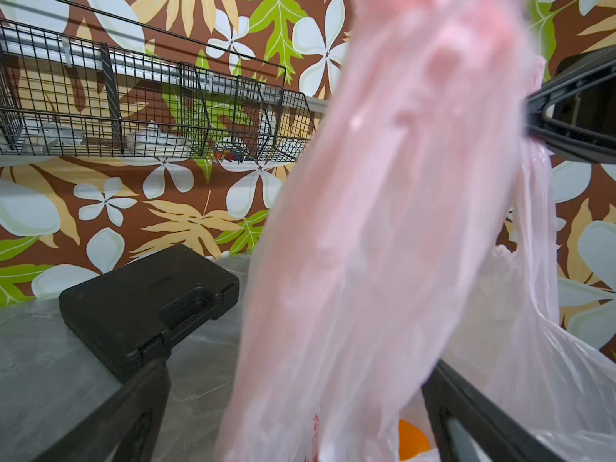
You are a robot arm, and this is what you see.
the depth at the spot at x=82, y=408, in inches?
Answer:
Roughly 12.7in.
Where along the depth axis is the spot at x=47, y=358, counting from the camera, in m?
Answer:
Roughly 0.363m.
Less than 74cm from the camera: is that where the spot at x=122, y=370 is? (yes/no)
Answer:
Yes.
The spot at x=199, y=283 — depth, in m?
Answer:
Roughly 0.474m.
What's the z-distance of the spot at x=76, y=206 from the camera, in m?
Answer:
Roughly 0.448m.
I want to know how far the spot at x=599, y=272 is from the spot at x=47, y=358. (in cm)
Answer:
Roughly 96.3cm.
